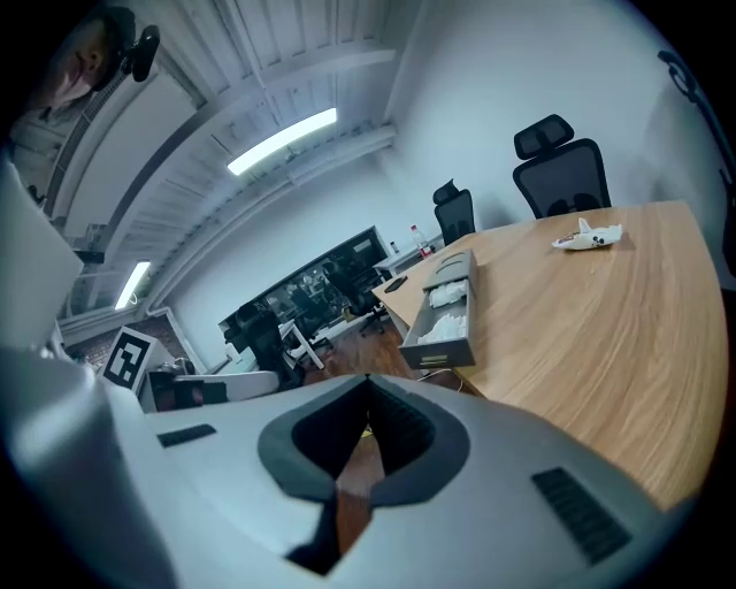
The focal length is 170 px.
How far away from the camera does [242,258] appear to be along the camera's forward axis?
2.722m

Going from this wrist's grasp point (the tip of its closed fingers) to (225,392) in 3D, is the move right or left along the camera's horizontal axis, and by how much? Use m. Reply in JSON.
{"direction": "left", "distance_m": 0.123}

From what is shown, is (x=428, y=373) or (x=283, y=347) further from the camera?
(x=283, y=347)

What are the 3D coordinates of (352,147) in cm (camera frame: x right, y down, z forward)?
(-21.9, -206.2, 204.2)

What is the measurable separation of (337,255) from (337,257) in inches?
0.82

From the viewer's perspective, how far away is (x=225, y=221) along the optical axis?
199.8 cm

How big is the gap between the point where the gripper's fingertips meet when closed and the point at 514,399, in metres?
0.187

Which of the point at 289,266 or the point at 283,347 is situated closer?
the point at 283,347

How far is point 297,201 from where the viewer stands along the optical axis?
2740 mm

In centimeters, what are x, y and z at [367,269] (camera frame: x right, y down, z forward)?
(-0.9, -43.1, 321.0)

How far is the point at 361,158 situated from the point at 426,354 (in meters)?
3.625

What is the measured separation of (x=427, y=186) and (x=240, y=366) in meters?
3.040

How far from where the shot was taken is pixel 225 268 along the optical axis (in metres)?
2.691

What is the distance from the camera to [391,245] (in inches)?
112.56

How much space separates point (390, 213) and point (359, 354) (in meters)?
2.410

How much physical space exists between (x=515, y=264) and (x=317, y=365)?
2.267 metres

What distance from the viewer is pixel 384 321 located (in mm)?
2514

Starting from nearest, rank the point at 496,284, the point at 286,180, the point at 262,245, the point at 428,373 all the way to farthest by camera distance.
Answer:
the point at 496,284
the point at 428,373
the point at 286,180
the point at 262,245

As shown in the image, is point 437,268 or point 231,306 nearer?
point 437,268

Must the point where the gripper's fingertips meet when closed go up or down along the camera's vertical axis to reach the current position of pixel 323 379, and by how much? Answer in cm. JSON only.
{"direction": "down", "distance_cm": 94.0}

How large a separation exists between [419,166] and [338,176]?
144.6 cm

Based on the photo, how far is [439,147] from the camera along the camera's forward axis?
160.7 cm

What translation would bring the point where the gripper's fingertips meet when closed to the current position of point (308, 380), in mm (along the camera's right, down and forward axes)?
(-738, 1049, 1889)

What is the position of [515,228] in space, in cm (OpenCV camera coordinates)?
(69.8, -30.5, 64.7)

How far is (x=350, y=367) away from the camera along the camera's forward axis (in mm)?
1817

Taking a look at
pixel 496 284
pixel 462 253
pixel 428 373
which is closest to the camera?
pixel 496 284

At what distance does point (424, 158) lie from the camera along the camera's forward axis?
6.304ft
